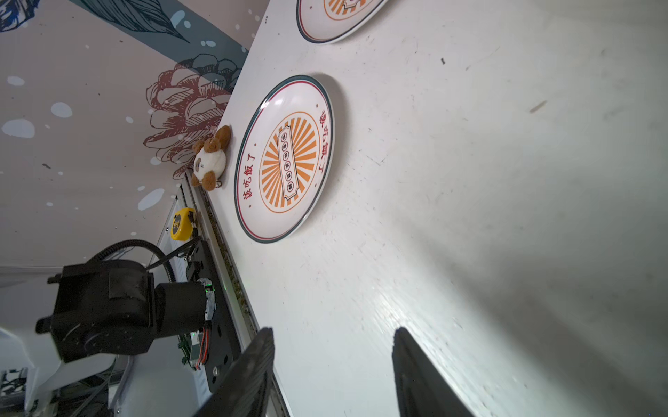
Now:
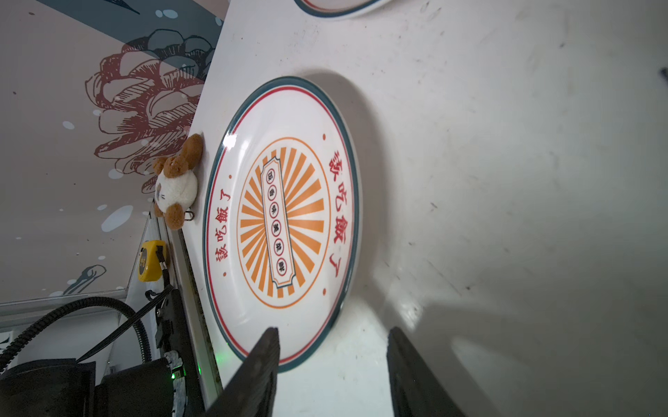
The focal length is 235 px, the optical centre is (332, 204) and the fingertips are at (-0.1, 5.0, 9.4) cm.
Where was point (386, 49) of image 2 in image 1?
[350, 59]
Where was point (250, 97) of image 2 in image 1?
[273, 90]
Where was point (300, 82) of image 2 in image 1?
[305, 78]
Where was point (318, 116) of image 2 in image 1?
[314, 95]
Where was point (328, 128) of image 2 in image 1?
[319, 100]
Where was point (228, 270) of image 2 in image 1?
[252, 203]
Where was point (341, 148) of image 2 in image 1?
[325, 108]
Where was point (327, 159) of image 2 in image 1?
[318, 117]
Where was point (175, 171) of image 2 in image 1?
[212, 147]
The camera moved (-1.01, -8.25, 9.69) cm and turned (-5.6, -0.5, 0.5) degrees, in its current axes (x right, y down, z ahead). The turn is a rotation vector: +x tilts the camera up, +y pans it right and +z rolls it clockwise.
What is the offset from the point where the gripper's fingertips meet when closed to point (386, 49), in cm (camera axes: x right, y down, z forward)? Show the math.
Match in image 1: (350, 59)
Lens distortion: small
Without the rotation = (350, 59) rotated by (5.6, 0.5, -0.5) degrees = (352, 25)
Parallax in x = 352 − 386 = -34 px
Pixels from centre = 352 − 332 = 20 px
Depth = (focal length × move right − pixels from centre × move ahead) ÷ parallax = (235 × (-1.01) − 20 × 9.69) ÷ (-34) = (-237.35 − 193.8) ÷ (-34) = -431.15 ÷ (-34) = 12.7 cm
Right of the camera ≈ 2.9 cm
Down from the camera ≈ -7.9 cm
Offset = (right, down, depth) − fingertips = (2.9, -7.9, 12.7) − (-0.1, 5.0, 9.4) = (3.0, -12.9, 3.3) cm
Is that point where the fingertips would close? no
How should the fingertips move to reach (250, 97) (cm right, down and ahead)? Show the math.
Match in image 1: (273, 90)
Lens distortion: small, but non-square pixels can throw off triangulation
Depth ≈ 18.2 cm
Right of the camera ≈ -6.4 cm
Down from the camera ≈ -7.8 cm
Offset = (right, down, depth) − fingertips = (-6.4, -7.8, 18.2) − (-0.1, 5.0, 9.4) = (-6.3, -12.8, 8.8) cm
Is that point where the fingertips would close? no
